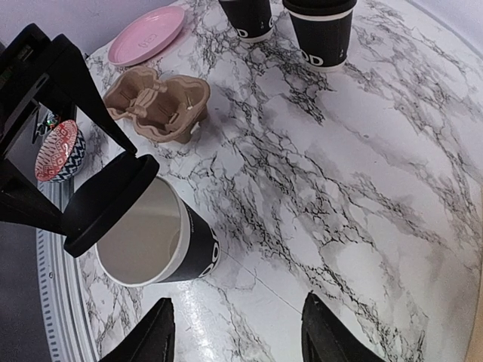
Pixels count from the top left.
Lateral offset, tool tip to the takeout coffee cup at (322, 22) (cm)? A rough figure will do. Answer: 10 cm to the right
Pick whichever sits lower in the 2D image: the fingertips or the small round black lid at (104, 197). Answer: The fingertips
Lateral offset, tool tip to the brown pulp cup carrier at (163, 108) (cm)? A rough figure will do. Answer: 10 cm to the left
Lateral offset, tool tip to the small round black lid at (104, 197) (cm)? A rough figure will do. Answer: 7 cm to the left
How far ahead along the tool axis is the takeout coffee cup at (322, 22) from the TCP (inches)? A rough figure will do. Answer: Roughly 9 in
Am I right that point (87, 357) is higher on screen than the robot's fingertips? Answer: No
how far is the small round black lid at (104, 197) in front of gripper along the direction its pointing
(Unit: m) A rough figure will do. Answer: Roughly 0.05 m
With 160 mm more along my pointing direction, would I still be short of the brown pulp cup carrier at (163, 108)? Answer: Yes
